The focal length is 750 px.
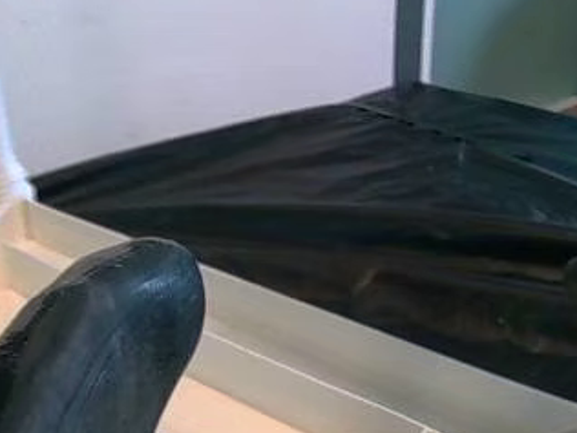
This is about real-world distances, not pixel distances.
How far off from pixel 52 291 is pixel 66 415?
16 millimetres

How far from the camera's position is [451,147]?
2.739 ft

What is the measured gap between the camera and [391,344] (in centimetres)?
33.8

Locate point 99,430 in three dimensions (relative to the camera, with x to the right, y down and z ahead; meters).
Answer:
(-0.018, 0.020, 0.073)

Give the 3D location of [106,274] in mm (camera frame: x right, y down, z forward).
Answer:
(-19, 6, 83)

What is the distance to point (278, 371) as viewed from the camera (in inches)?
12.90

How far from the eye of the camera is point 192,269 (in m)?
0.102

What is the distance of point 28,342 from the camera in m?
0.071

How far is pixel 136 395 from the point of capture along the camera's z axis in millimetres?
82

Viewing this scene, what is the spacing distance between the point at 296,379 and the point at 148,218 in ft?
1.037

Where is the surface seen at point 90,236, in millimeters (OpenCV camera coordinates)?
(-123, 13, 480)

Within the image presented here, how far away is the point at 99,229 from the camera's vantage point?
1.559ft

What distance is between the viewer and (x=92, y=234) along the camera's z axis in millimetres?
479

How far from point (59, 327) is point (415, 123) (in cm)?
82.3

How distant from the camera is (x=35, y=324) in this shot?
7.3 centimetres
